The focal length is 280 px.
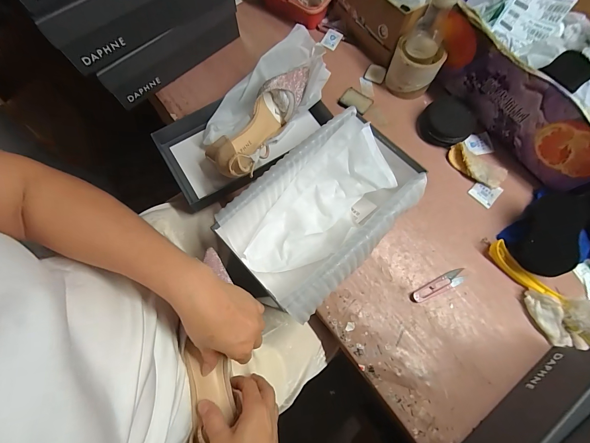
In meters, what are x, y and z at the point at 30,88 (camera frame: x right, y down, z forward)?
(-0.990, -0.496, 1.045)

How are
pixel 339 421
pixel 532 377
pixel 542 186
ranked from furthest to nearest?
pixel 339 421, pixel 542 186, pixel 532 377

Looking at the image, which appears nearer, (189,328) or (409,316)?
(189,328)

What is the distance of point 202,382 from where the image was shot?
1.142 feet

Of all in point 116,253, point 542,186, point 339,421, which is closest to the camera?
point 116,253

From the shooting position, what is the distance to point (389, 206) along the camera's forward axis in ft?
1.333

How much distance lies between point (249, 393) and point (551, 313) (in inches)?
18.33

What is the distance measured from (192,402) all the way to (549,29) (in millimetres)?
906

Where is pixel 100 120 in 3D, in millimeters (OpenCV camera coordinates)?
(-758, -393, 1090)

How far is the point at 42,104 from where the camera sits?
3.492ft

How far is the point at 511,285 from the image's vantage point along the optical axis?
0.462 meters

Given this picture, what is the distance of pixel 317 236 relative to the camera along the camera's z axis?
45.7cm

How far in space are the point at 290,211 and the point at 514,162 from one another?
0.439 m

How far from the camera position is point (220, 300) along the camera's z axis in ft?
0.953

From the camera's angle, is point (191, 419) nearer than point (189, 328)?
No

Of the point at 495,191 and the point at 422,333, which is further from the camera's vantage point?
the point at 495,191

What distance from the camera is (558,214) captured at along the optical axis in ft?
1.505

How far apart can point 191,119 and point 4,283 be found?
41.6 cm

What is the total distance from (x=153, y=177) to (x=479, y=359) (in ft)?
4.396

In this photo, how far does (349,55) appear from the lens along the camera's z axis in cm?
61.3

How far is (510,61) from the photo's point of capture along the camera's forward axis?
0.443 metres

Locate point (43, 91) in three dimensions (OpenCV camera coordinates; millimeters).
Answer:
(-945, -489, 1049)

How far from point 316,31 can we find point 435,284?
1.932ft
